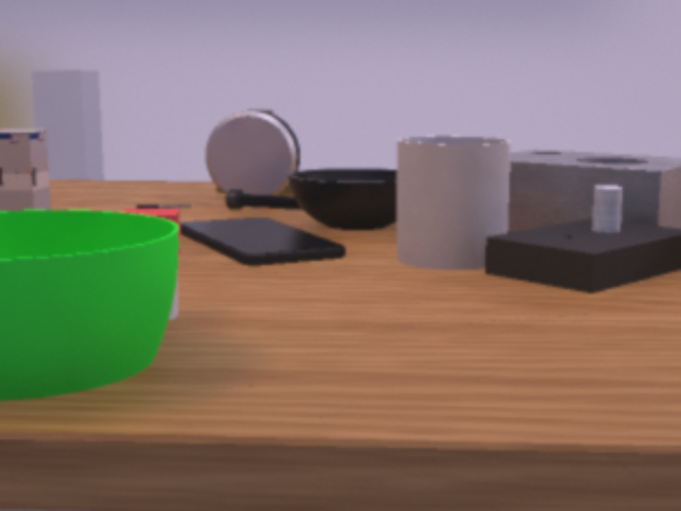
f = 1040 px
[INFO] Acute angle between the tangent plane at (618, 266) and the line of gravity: 0°
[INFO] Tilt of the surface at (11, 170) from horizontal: 90°
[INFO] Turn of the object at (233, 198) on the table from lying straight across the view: 24°
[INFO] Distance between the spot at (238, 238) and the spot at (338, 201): 3.7 inches
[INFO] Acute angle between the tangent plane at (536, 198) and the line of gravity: 0°
